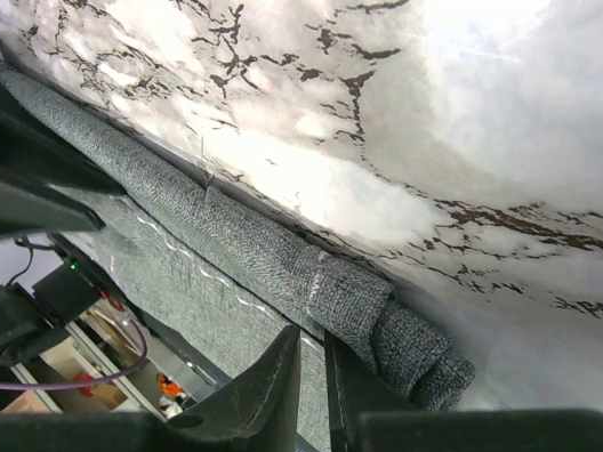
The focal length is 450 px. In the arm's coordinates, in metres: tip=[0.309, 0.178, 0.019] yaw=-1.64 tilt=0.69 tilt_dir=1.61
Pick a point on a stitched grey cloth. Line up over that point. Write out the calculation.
Stitched grey cloth: at (322, 291)
Spot straight below the gripper: (313, 335)
Offset right in the picture: about 0.007 m
Offset up in the picture: about 0.034 m
Picture right, in the arm's axes = (cos(yaw), sin(yaw)) = (cos(-1.64), sin(-1.64)) = (-0.069, -0.998)
Picture up, in the arm's axes = (-sin(yaw), cos(yaw)) = (0.998, -0.069)
Move = offset right * picture right + offset up * picture up = 0.007 * (-0.069, -0.998) + 0.034 * (0.998, -0.069) = (0.033, -0.009) m
Goal = tip + move = (0.309, 0.178) + (0.033, -0.009) = (0.342, 0.169) m
Length of the move = sqrt(0.033^2 + (-0.009)^2) = 0.034 m
Lined up to begin with (within 0.02 m)? 0.034 >= 0.02, so no
